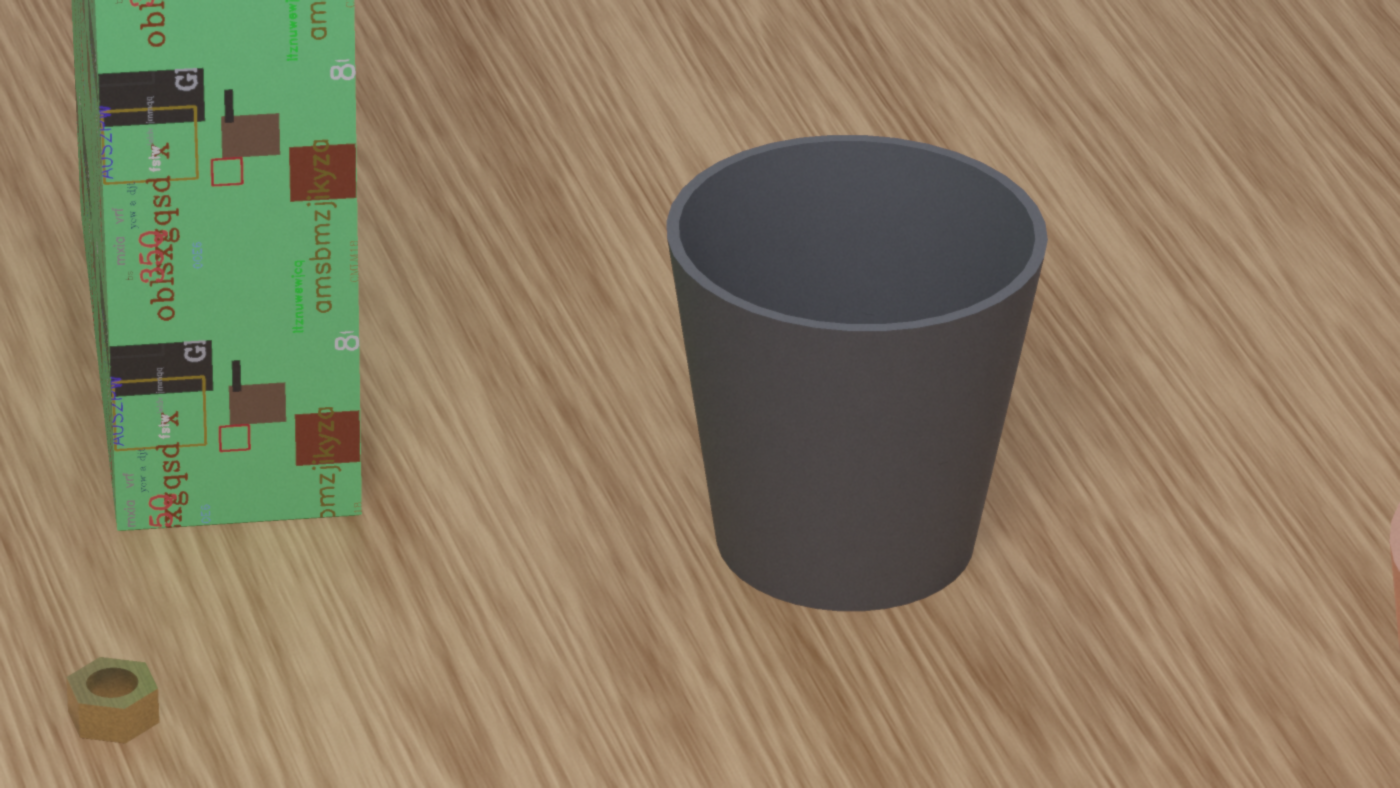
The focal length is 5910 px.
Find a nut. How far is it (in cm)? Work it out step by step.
Location: (112, 700)
Edges: (67, 700), (158, 700)
Apparent size = 158 - 67 = 91 px
Real size ≈ 2.1 cm
Distance = focal length * real size / apparent size = 5910 * 2.1 / 91 = 136.4 cm
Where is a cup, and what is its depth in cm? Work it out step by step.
Location: (852, 411)
Edges: (769, 595), (880, 136)
Apparent size = sqrt((880 - 769)^2 + (595 - 136)^2) = 472 px
Real size ≈ 11.6 cm
Distance = focal length * real size / apparent size = 5910 * 11.6 / 472 = 145.2 cm
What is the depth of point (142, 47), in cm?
138.4
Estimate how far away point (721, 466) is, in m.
1.43
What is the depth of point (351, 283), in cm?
142.7
